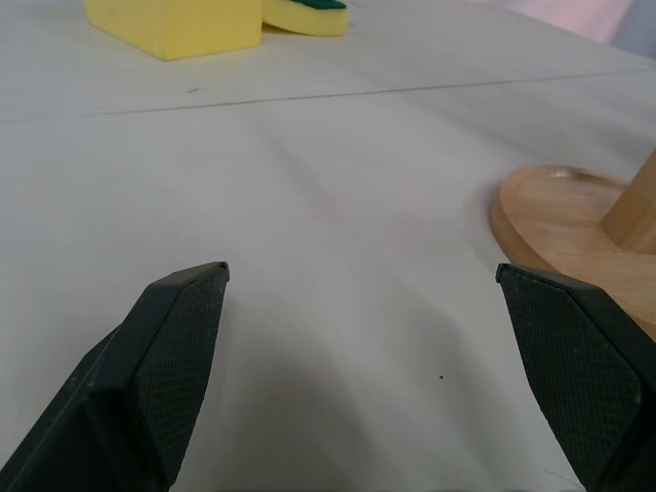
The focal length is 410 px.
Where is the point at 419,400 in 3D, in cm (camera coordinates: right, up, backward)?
(2.7, -4.5, -12.0)

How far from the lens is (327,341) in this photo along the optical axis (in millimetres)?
130

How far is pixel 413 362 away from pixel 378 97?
22.3 cm

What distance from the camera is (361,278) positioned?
0.154 m

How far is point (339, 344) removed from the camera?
5.12 inches

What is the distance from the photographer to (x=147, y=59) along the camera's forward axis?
286mm

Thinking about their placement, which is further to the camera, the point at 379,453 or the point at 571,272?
the point at 571,272

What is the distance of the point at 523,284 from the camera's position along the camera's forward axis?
0.301ft

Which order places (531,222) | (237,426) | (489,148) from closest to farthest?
(237,426), (531,222), (489,148)

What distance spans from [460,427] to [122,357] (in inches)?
3.70

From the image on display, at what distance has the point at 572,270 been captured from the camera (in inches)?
6.62

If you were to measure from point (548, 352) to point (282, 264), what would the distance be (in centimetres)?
9.6

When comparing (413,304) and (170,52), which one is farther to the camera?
(170,52)

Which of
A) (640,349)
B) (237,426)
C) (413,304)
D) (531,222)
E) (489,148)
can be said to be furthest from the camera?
(489,148)

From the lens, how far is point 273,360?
0.398 feet

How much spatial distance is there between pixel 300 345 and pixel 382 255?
0.189ft

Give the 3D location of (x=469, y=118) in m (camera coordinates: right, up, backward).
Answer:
(0.105, 0.095, -0.298)

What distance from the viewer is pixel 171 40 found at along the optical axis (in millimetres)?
278

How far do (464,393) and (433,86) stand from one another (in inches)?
11.17

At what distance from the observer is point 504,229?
0.185 meters

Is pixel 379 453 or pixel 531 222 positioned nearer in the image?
pixel 379 453

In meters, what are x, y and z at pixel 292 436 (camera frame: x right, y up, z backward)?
(-0.009, -0.049, -0.105)

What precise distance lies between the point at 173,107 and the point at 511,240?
0.197 metres
